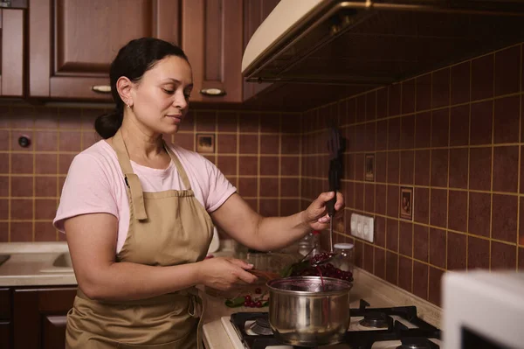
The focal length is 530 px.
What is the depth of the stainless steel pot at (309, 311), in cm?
98.5
